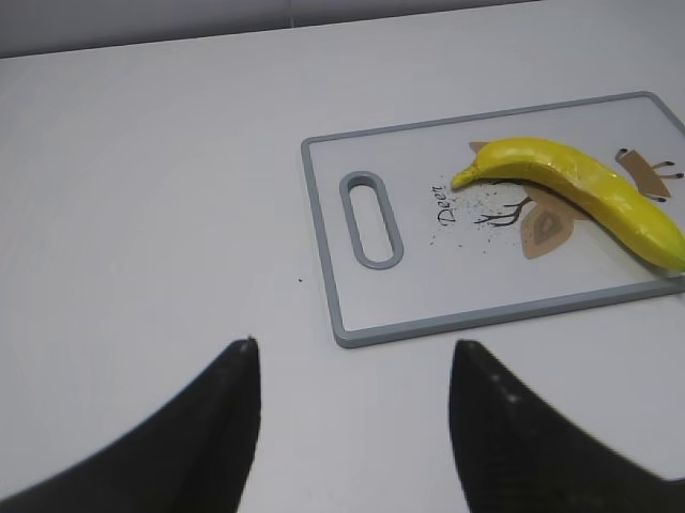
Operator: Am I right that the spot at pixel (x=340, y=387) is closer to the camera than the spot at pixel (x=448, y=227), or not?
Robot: Yes.
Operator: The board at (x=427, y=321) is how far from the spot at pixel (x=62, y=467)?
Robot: Somewhere around 9.5 inches.
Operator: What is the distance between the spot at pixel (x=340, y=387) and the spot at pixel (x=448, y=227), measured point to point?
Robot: My estimate is 6.0 inches.
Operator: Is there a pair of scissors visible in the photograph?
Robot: No, there are no scissors visible in the photograph.
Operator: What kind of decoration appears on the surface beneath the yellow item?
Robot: It bears a printed design of brown leaf-like shapes, dark branching lines and some lettering.
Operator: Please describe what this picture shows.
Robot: The picture shows a yellow banana lying on a white cutting board with a grey border on a white table, with two dark gripper fingers at the bottom edge.
